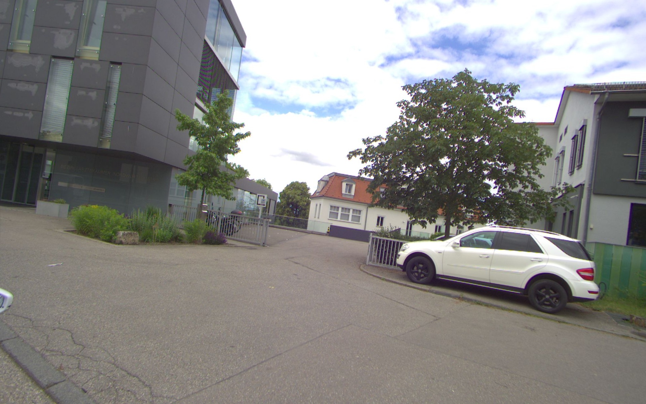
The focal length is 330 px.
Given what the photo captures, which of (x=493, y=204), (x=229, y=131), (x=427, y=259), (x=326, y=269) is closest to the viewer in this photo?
(x=427, y=259)

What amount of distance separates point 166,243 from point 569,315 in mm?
11024

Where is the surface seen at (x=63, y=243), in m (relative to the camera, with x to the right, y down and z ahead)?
(-6.05, 0.72, 7.71)

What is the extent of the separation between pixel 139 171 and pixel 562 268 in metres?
16.8

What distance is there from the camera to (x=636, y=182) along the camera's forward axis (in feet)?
42.1

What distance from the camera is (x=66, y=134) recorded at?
12688mm

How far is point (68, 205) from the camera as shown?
1583 centimetres

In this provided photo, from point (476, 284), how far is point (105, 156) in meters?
16.7

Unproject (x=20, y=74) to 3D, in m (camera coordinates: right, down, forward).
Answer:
(-11.91, -5.15, 13.00)

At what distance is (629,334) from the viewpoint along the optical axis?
21.9 ft

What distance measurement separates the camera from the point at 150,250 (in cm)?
844

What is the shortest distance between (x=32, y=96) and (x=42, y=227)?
682 cm

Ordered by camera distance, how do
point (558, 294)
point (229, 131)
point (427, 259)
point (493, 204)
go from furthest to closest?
1. point (229, 131)
2. point (493, 204)
3. point (427, 259)
4. point (558, 294)

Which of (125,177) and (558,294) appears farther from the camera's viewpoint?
(125,177)

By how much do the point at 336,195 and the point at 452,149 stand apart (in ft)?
93.3

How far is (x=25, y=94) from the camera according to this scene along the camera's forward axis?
42.6 feet

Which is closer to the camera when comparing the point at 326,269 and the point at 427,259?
the point at 427,259

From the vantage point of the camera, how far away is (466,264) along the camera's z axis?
8.38m

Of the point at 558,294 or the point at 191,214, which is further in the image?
the point at 191,214

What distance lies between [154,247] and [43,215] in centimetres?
718

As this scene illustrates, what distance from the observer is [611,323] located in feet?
24.3

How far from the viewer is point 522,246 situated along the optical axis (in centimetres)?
779

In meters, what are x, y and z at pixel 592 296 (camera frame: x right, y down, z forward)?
(5.78, 1.76, 7.16)
